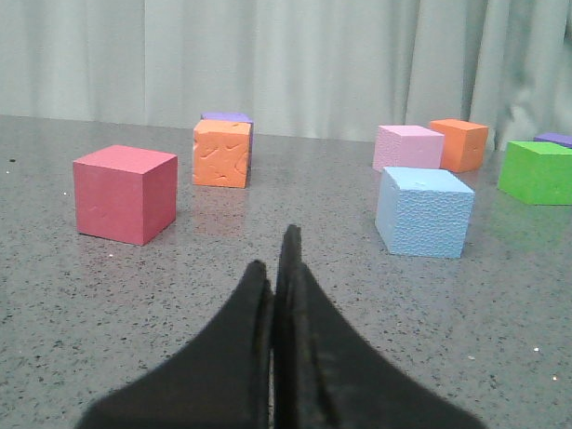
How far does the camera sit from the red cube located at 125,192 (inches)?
roughly 13.8 inches
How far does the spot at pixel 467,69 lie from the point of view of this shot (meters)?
roughly 0.753 meters
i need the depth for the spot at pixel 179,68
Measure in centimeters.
roughly 73.9 centimeters
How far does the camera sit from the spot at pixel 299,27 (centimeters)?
roughly 72.7 centimeters
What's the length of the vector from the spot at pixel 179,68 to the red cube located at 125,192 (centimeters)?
roughly 45.1 centimeters
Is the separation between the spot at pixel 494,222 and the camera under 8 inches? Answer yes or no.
no
